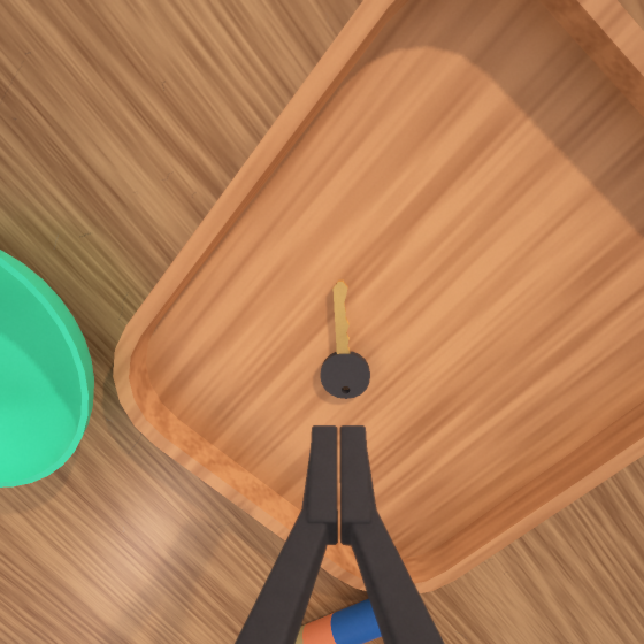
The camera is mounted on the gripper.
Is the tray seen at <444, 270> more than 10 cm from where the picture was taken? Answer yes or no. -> yes
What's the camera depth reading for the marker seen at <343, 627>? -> 23.6 cm
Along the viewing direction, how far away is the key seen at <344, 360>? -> 18.9 cm
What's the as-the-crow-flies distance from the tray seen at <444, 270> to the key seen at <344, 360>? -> 5.8 cm
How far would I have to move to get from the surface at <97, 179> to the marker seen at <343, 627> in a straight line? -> 26.4 cm
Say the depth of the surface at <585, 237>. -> 16.5 cm
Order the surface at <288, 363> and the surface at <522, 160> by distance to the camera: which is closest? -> the surface at <522, 160>
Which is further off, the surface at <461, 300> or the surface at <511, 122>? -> the surface at <461, 300>
